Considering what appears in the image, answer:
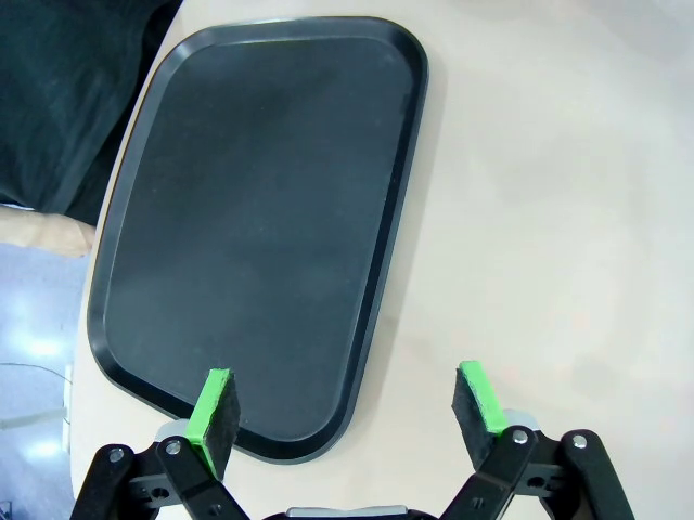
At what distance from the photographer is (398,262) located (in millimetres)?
259

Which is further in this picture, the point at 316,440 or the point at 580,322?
the point at 316,440

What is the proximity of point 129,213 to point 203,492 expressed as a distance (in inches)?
12.48

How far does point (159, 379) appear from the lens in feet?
0.98

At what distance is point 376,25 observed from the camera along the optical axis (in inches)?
10.61

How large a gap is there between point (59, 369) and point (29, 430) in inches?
23.83

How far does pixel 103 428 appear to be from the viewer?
31.9 centimetres

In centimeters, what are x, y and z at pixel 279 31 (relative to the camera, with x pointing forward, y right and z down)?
(29.9, -5.9, -20.7)

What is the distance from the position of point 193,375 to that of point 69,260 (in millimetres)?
1697

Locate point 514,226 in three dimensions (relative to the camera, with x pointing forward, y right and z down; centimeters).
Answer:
(24.0, 10.9, -2.6)

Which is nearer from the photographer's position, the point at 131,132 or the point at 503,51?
the point at 503,51

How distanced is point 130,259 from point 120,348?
82 mm

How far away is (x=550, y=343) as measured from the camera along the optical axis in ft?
0.74

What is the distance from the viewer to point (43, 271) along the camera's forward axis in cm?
157.3

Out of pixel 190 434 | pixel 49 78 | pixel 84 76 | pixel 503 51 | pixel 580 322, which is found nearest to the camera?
pixel 190 434

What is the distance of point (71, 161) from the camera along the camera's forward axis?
0.37 m

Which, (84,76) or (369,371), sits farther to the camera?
(84,76)

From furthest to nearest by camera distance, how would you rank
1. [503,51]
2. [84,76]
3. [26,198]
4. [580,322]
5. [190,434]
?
[26,198], [84,76], [503,51], [580,322], [190,434]

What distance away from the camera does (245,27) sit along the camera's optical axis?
30.8 cm

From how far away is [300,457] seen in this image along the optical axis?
246 mm

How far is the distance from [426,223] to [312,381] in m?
0.13

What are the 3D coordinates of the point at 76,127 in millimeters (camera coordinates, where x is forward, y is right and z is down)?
(345, -301, -156)

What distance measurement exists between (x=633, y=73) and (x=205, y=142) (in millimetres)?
358
